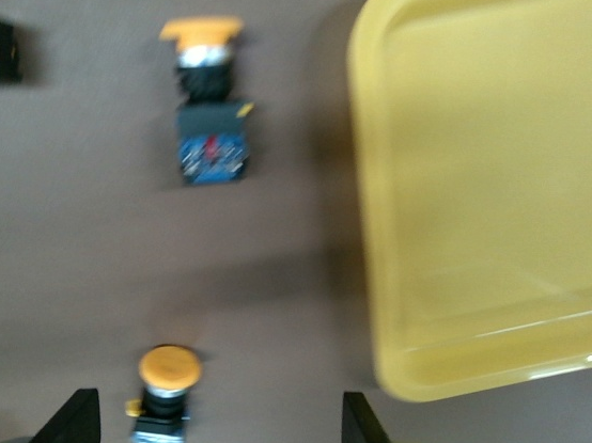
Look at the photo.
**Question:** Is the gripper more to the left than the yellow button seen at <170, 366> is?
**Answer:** No

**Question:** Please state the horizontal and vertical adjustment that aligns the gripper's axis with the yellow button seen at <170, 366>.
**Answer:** Left: 4.3 centimeters and down: 3.1 centimeters

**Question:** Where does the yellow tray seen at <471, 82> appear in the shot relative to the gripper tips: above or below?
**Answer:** Above

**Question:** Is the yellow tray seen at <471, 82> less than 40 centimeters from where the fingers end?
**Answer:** Yes

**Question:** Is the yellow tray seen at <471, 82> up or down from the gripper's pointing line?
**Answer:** Up

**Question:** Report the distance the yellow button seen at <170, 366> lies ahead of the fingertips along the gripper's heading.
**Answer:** Around 11.1 centimeters

